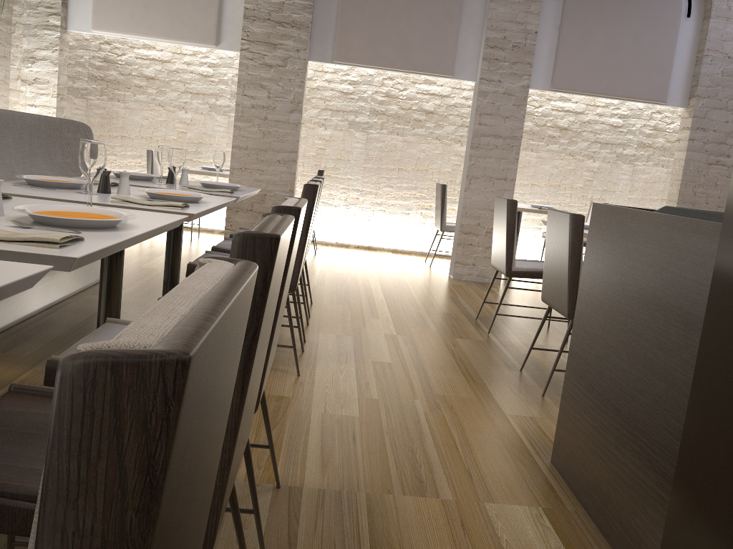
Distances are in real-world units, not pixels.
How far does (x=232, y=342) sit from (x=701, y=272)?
1.35 metres

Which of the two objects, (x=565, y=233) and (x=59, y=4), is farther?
(x=59, y=4)

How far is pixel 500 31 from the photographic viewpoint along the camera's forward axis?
5963mm

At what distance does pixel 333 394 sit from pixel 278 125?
372 cm

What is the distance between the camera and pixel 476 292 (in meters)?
5.67

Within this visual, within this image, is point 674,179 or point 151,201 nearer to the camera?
point 151,201

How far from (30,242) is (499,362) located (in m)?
2.74

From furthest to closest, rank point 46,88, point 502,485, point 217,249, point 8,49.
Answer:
point 46,88 → point 8,49 → point 217,249 → point 502,485

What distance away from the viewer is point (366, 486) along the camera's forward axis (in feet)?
6.69

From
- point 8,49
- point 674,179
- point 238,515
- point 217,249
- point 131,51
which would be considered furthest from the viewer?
point 131,51

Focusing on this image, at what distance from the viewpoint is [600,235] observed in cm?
216

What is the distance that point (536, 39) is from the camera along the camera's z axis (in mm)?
5987

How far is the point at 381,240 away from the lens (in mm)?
7688

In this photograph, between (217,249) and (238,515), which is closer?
(238,515)

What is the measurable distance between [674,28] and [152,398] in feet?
22.6

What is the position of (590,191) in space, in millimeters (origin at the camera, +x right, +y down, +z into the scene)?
(2732, -692, 7721)

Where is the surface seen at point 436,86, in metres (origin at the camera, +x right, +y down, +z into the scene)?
(0.82, -1.91, 7.47)

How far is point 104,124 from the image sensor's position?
7.35 metres

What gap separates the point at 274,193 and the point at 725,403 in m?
5.72

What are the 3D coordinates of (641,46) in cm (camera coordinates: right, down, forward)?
(265, -194, 612)

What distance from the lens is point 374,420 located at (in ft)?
8.44

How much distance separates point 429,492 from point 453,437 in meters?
0.48

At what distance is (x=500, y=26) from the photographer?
19.5 feet
